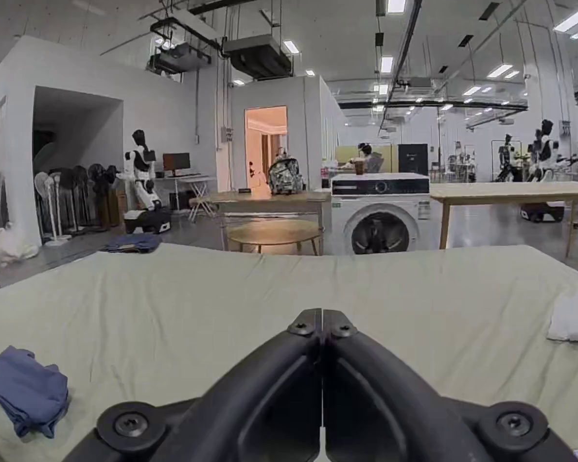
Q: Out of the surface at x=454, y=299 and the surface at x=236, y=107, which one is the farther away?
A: surface at x=236, y=107
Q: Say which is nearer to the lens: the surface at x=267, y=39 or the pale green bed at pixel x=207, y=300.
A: pale green bed at pixel x=207, y=300
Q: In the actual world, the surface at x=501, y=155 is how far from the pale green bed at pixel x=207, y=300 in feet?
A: 23.5
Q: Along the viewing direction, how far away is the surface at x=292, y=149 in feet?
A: 21.3
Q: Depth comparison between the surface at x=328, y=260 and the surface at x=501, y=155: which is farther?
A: surface at x=501, y=155
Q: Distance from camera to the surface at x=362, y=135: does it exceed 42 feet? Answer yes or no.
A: No
